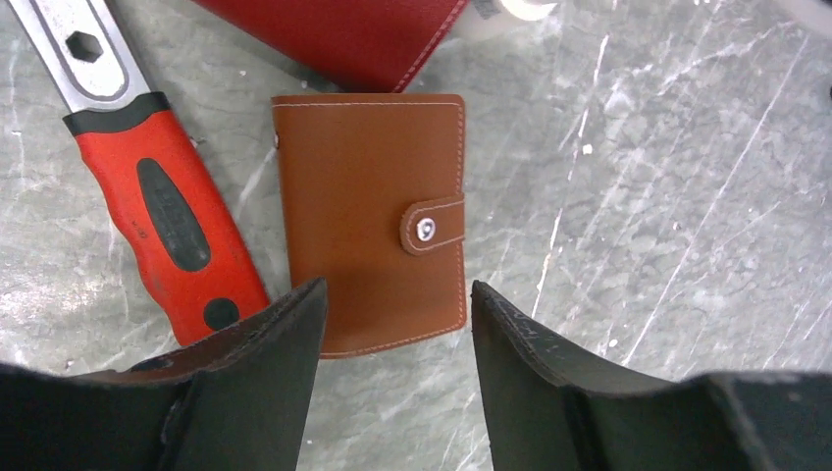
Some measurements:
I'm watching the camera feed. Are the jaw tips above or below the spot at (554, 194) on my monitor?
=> The jaw tips appear below the spot at (554, 194) in the photo.
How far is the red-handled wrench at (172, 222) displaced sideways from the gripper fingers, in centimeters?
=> Maybe 7.7 centimeters to the left.
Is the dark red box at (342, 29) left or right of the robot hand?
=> From what I can see, left.
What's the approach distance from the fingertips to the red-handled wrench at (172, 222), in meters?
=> 0.014 meters ahead.
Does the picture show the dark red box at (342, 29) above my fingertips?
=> Yes.
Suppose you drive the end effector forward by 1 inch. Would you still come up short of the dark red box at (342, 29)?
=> yes
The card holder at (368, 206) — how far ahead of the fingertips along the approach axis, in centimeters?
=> The card holder at (368, 206): 3.1 centimeters.
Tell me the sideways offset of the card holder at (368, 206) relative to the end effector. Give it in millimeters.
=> 12 millimeters to the left or so.
